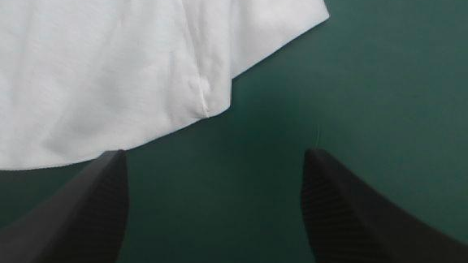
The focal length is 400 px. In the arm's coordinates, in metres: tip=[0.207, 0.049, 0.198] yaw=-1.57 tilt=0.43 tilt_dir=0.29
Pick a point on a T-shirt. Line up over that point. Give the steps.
T-shirt: at (71, 19)
Spot straight below the gripper: (233, 136)
Offset right in the picture ≈ -0.102 m
Offset up in the picture ≈ 0.070 m
Picture right, in the arm's axes = (cos(yaw), sin(yaw)) = (cos(-1.57), sin(-1.57)) = (0.001, -1.000)
Picture up, in the arm's axes = (-sin(yaw), cos(yaw)) = (1.000, 0.001)
Move = offset right × picture right + offset up × picture up = -0.102 × (0.001, -1.000) + 0.070 × (1.000, 0.001) = (0.070, 0.102) m
Goal = tip + move = (0.207, 0.049) + (0.070, 0.102) = (0.277, 0.151) m
Distance to move = √(0.070² + 0.102²) = 0.124 m
Lined up before moving (within 0.02 m)? 0.124 ≥ 0.02, so no
